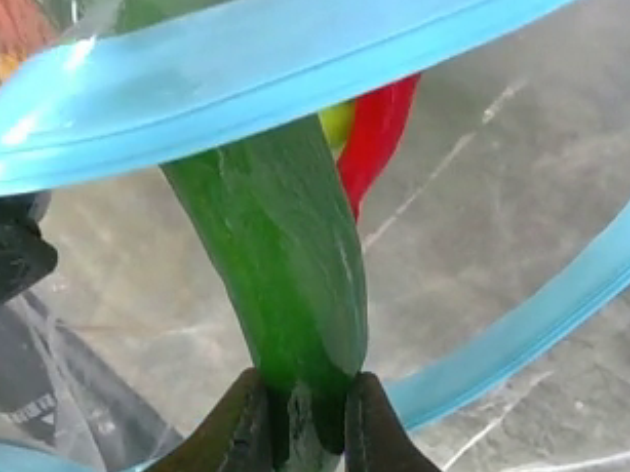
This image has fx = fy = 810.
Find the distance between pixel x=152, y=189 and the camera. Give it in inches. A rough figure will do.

~12 in

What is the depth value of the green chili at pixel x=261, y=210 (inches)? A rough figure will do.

~4 in

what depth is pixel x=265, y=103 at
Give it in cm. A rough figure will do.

~9 cm

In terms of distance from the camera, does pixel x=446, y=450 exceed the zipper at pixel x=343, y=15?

yes

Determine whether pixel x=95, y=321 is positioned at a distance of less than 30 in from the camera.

yes

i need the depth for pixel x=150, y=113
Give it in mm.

~92 mm

